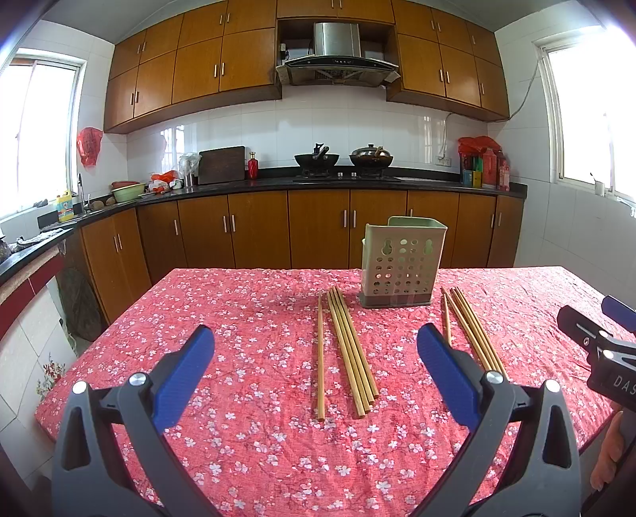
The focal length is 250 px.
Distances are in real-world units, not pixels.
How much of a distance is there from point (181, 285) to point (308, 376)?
0.358 meters

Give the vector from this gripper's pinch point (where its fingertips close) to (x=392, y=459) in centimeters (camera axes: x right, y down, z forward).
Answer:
(6.7, 14.1, 2.4)

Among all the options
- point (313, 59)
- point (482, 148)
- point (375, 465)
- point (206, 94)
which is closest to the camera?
point (375, 465)

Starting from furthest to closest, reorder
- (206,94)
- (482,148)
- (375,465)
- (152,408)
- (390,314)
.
(482,148) → (206,94) → (390,314) → (375,465) → (152,408)

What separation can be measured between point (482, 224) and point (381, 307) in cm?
162.1

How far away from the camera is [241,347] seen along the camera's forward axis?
0.999ft

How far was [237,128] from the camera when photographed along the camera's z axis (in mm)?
1743

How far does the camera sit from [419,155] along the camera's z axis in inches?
73.43

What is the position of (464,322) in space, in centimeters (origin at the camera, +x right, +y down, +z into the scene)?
(23.4, 9.9, 32.8)

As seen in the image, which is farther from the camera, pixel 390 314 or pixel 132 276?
pixel 132 276

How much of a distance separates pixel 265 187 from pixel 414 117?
1450 mm

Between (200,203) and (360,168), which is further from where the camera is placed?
(360,168)

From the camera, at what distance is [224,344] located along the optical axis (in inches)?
12.14

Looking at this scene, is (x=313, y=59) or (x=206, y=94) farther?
(x=206, y=94)

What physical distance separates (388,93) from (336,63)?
0.613 m

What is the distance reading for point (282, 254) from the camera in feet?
5.097

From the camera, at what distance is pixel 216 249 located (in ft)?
4.990

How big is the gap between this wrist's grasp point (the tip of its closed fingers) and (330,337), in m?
0.212

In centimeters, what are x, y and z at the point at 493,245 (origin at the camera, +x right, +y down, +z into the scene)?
(139.6, -11.2, 157.3)

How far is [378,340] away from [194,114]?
7.417 feet

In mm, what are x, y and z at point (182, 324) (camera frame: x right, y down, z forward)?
(-218, 105, 342)

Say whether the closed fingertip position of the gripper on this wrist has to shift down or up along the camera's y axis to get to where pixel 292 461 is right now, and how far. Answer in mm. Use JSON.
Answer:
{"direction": "down", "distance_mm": 141}

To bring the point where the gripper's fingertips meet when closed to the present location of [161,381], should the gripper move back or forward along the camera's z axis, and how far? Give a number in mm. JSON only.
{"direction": "back", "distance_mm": 66}

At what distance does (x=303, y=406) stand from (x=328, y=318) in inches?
6.63

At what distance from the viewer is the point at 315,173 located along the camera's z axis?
5.282 ft

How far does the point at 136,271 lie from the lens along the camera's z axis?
1.408 metres

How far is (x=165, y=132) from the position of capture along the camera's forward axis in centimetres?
170.2
